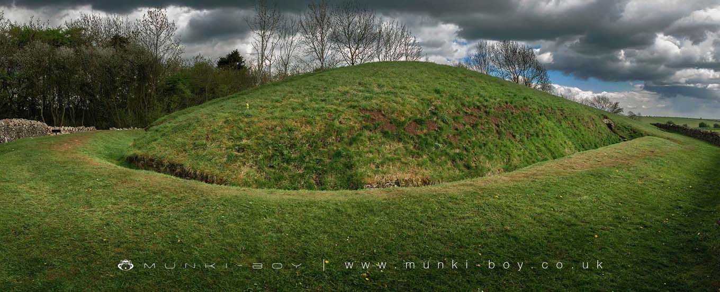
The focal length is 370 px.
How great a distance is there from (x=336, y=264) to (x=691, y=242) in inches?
294

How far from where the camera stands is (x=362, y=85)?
77.7ft

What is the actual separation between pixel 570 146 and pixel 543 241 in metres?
17.5

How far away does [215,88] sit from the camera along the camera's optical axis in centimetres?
4216

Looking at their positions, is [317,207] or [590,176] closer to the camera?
[317,207]

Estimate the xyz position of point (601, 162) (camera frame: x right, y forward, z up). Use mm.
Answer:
(10576, 16234, -741)

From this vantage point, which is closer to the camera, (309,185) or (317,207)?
(317,207)

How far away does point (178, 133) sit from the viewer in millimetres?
17297

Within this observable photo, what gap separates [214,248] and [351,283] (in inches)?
114

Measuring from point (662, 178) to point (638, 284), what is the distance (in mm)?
9939

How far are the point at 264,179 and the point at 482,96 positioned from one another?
15.7 m

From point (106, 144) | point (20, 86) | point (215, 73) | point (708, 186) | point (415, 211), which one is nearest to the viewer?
point (415, 211)

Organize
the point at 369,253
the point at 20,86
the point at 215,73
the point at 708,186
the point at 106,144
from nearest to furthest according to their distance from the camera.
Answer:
1. the point at 369,253
2. the point at 708,186
3. the point at 106,144
4. the point at 20,86
5. the point at 215,73

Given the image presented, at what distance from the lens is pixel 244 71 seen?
151ft

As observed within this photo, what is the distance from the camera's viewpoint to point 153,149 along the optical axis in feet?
52.5

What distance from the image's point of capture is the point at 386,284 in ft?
20.7

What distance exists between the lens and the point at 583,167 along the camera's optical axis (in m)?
15.2

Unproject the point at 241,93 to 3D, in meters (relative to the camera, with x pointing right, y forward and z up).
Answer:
(-8.16, 25.58, 3.61)

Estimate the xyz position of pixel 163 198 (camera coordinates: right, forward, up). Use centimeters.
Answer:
(-515, 973, -139)

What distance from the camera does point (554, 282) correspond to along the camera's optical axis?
6332 mm

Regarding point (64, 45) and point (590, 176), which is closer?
point (590, 176)

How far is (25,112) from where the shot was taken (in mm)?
30859

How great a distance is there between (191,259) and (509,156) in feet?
50.1
